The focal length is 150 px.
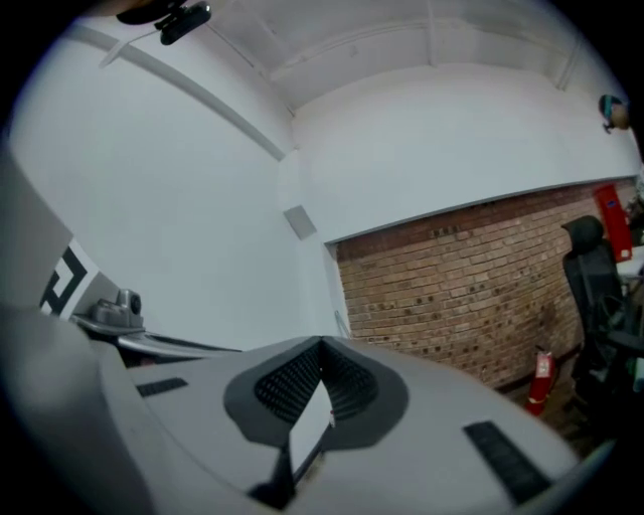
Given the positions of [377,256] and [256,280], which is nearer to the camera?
[256,280]

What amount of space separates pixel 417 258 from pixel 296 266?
2.603 ft

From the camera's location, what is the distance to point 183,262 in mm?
397

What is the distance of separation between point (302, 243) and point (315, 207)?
0.925 ft

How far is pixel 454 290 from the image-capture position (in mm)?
780

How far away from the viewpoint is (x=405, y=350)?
874 millimetres

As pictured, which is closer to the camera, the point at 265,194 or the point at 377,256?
the point at 265,194

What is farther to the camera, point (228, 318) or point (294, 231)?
point (294, 231)

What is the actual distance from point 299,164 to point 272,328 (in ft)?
3.581

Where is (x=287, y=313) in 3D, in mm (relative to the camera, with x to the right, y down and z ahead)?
(-196, 297, 787)

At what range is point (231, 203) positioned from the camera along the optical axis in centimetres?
61.9

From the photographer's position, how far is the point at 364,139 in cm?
93.9

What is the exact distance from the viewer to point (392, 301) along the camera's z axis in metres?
0.950

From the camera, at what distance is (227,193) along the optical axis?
0.605 metres

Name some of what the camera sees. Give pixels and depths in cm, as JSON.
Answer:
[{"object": "mop handle", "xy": [342, 324], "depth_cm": 99.5}]

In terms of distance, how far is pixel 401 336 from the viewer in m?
0.896

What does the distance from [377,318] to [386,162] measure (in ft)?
3.489

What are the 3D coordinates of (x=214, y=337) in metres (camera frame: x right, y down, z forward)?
(-0.377, 0.274, 0.427)
